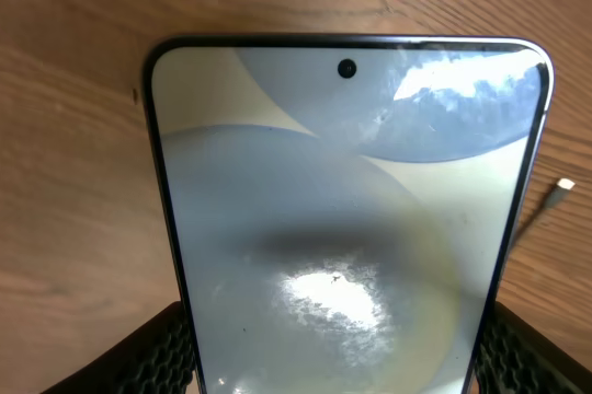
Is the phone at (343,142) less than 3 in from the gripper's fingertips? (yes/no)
yes
